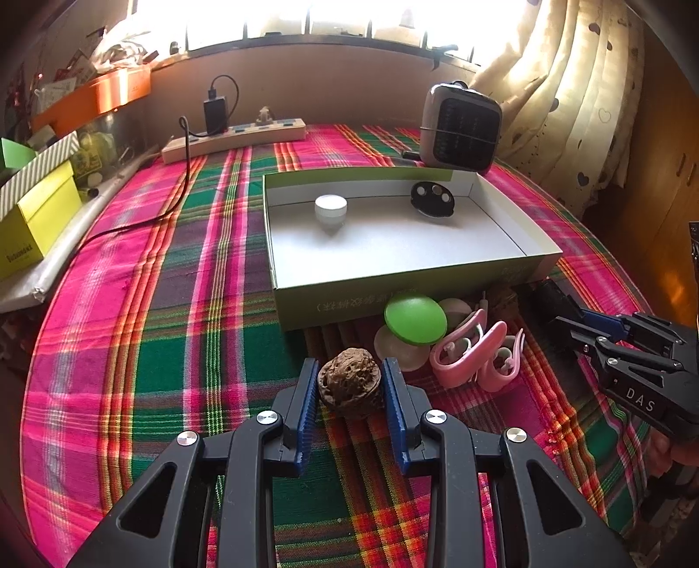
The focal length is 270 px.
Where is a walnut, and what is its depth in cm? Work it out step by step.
Position in the image: (350, 379)
Endpoints: (324, 403), (379, 368)
Span in the image = sqrt((379 - 324)^2 + (403 - 368)^2) = 65 px
True span ≈ 2.6 cm
Distance = focal length * true span / span in the image = 270 * 2.6 / 65 = 10.8 cm
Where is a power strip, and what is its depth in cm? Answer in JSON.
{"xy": [280, 131], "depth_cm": 37.2}
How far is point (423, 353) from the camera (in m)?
0.146
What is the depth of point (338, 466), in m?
0.108
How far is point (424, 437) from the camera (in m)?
0.072
